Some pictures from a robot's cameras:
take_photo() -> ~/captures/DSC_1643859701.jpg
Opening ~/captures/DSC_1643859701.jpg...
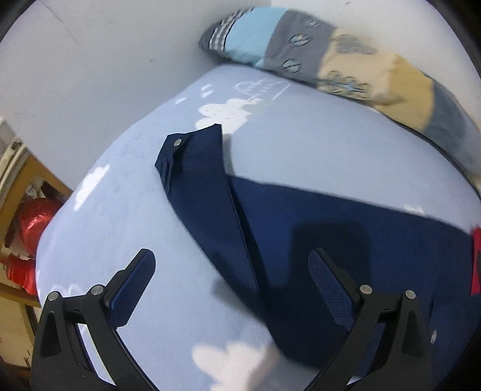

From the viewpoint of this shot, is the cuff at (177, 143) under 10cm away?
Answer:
No.
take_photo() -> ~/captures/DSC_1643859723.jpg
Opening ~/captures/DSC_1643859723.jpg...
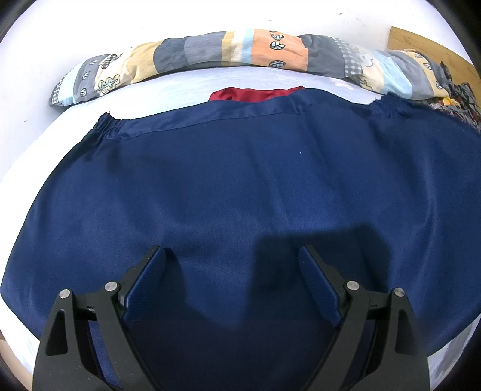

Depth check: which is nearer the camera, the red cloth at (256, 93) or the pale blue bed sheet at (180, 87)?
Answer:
Pretty sure it's the red cloth.
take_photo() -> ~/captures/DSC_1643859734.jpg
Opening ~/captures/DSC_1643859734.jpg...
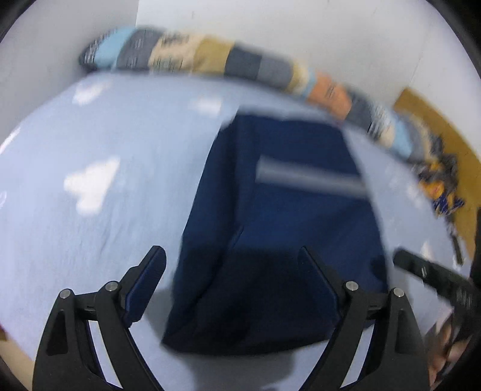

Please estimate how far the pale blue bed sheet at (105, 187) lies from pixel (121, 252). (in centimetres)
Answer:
Best guess: 10.7cm.
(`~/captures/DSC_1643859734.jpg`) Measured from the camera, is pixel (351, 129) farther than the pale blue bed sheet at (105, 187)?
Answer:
Yes.
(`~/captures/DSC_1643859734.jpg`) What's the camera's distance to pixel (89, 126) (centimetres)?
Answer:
Pixel (89, 126) sits about 29.6cm away.
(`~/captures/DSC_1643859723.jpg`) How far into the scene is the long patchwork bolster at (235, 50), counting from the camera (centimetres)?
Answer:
Approximately 41.6cm.
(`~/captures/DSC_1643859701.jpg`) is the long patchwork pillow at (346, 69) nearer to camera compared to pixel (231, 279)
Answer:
No.
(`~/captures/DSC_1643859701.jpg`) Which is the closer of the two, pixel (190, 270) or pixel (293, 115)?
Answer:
That's pixel (190, 270).
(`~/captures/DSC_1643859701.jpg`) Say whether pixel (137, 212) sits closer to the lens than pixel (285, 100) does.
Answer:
Yes.
